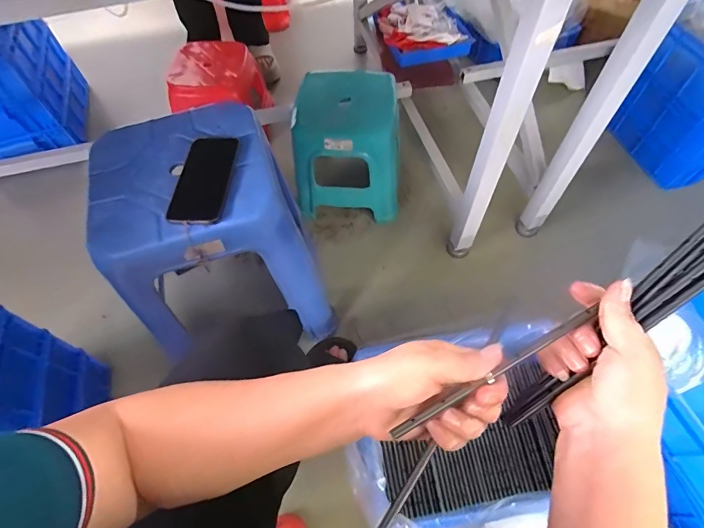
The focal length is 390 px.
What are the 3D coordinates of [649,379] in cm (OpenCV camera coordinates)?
(20.5, 8.0, 26.7)

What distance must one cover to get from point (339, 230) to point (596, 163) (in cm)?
69.3

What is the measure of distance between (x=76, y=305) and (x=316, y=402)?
3.589ft

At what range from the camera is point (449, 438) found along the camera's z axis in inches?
11.61

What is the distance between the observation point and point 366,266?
1000 mm

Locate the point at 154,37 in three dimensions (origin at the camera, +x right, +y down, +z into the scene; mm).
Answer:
(-859, -986, 1678)

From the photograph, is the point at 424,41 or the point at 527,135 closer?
the point at 527,135

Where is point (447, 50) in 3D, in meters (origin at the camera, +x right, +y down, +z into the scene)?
(0.280, -0.622, 1.127)

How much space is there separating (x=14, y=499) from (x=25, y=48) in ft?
4.763

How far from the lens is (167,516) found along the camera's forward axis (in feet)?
1.304

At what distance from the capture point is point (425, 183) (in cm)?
107.0

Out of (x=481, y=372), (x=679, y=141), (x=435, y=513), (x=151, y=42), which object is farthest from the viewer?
(x=151, y=42)

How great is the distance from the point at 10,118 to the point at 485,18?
1474mm

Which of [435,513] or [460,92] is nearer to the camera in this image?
[435,513]

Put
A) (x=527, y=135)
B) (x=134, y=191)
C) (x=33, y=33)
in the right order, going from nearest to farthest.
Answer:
1. (x=134, y=191)
2. (x=527, y=135)
3. (x=33, y=33)

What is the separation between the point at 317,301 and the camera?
77.0cm

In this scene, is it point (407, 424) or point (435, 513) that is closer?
point (407, 424)

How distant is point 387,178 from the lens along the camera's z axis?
0.939m

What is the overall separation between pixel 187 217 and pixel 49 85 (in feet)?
3.260

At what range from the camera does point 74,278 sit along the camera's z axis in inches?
44.55

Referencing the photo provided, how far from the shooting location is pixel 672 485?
0.666 metres

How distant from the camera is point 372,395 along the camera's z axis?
11.50 inches

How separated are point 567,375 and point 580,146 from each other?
62.6 centimetres
